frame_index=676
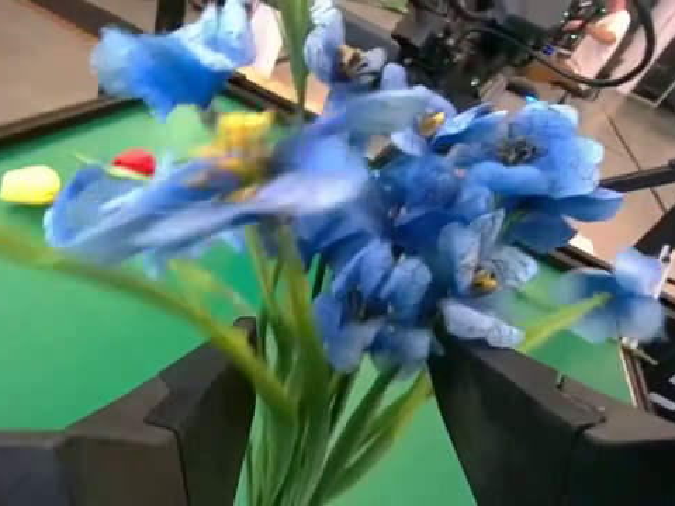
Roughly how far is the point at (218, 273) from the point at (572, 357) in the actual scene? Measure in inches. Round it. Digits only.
17
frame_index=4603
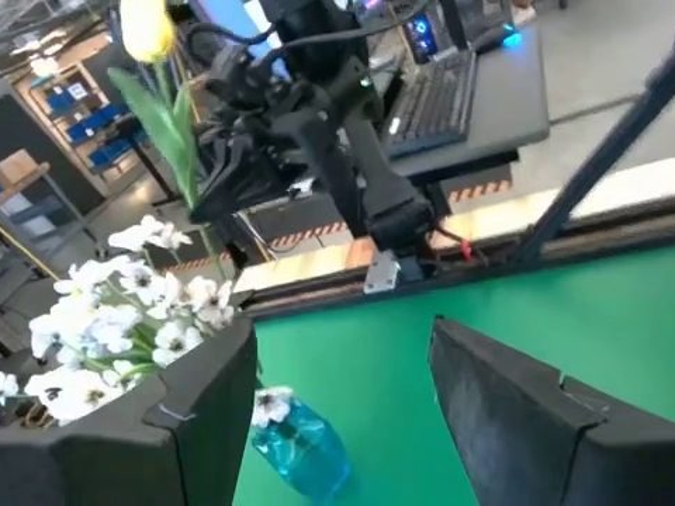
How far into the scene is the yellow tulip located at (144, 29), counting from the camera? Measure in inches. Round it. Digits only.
13
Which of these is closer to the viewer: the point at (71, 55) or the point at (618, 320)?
point at (618, 320)
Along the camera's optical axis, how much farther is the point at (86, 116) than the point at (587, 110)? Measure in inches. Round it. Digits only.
93
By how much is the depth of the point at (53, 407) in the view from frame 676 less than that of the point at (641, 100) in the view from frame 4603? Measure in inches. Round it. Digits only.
8
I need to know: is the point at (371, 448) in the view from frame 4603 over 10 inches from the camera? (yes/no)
Yes.
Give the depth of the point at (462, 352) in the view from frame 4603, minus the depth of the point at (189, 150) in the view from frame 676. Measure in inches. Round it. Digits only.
-19
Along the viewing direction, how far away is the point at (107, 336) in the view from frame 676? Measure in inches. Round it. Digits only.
13
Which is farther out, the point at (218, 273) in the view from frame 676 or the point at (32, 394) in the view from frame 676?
point at (218, 273) in the view from frame 676
